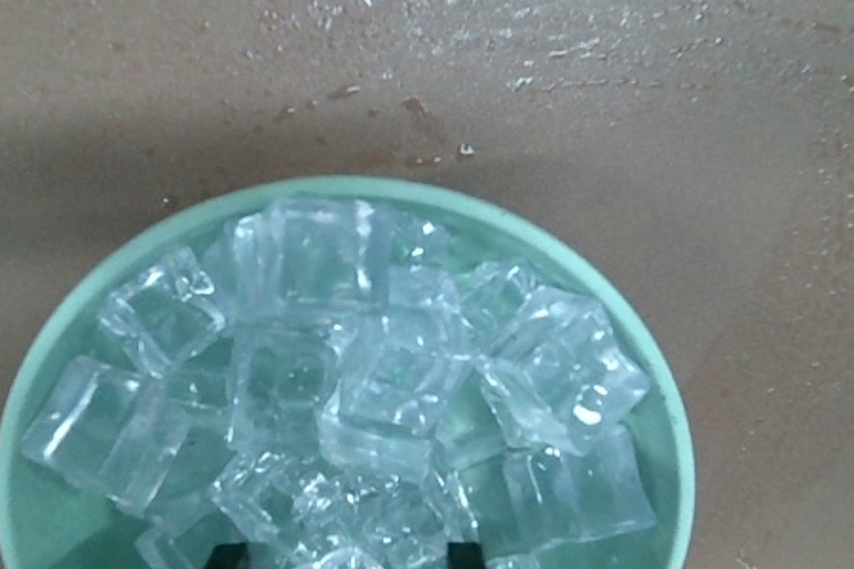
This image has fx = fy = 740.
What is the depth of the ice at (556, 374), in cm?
14.9
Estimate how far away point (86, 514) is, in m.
0.151
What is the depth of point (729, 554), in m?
0.210
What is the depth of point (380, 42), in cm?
16.7
